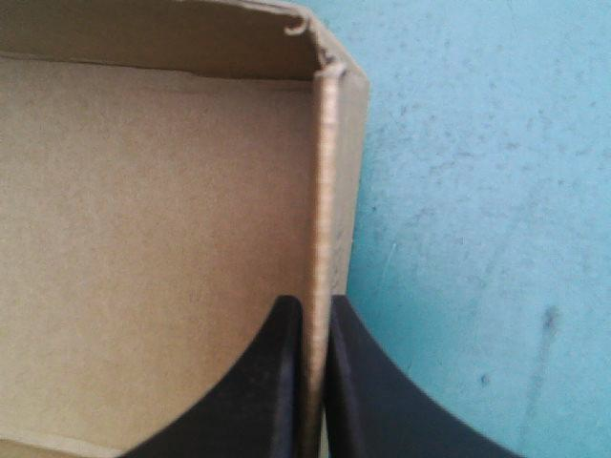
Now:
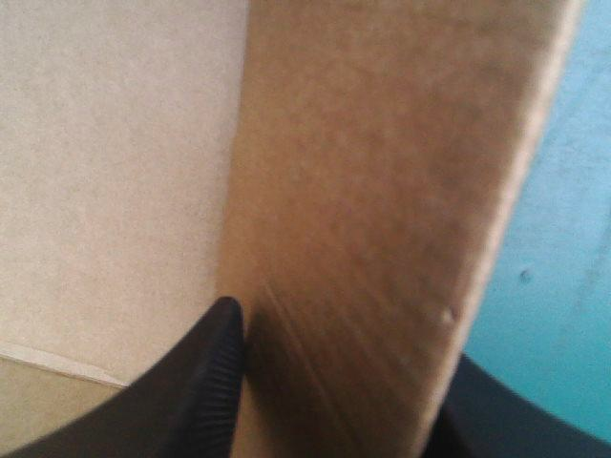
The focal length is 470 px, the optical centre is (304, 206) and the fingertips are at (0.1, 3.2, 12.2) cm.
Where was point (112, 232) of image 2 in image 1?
[131, 321]
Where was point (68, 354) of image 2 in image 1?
[93, 439]
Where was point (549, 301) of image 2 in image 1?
[506, 403]
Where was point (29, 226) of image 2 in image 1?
[61, 322]
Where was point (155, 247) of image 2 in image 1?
[166, 331]
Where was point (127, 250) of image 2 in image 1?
[143, 336]
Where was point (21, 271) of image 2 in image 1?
[54, 363]
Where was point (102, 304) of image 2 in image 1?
[123, 389]
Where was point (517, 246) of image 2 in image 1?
[476, 353]
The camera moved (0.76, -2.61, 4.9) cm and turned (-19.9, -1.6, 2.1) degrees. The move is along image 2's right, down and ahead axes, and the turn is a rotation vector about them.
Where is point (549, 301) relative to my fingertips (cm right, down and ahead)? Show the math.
Same point in image 1: (506, 403)
Lens distortion: small
Without the rotation = (506, 403) rotated by (19.9, 1.6, -2.1) degrees = (510, 223)
Parallax in y = 223 - 301 = -78 px
Pixels from centre = 223 - 206 = 17 px
Depth = (focal length * move down - pixels from centre * move ahead) / parallax = (470 * (-2.61) - 17 * 4.9) / (-78) = (-1226.7 - 83.3) / (-78) = -1310 / (-78) = 16.8 cm
Right of the camera: about 8.6 cm
Down from the camera: about 3.4 cm
Offset = (right, down, depth) - fingertips = (8.6, 3.4, 16.8) - (0.1, 3.2, 12.2) = (8.5, 0.2, 4.6) cm
Between the fingers? no
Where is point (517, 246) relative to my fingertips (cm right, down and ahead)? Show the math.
Same point in image 1: (476, 353)
Lens distortion: small
Without the rotation = (476, 353) rotated by (19.9, 1.6, -2.1) degrees = (486, 180)
Parallax in y = 180 - 246 = -66 px
Pixels from centre = 180 - 206 = -26 px
Depth = (focal length * move down - pixels from centre * move ahead) / parallax = (470 * (-2.61) - (-26) * 4.9) / (-66) = (-1226.7 - (-127.4)) / (-66) = -1099.3 / (-66) = 16.7 cm
Right of the camera = (x - centre x) * depth / focal length = (517 - 304) * 16.7 / 470 = 7.6 cm
Down from the camera = (y - centre y) * depth / focal length = (246 - 206) * 16.7 / 470 = 1.4 cm
Offset = (right, down, depth) - fingertips = (7.6, 1.4, 16.7) - (0.1, 3.2, 12.2) = (7.5, -1.8, 4.5) cm
Between the fingers? no
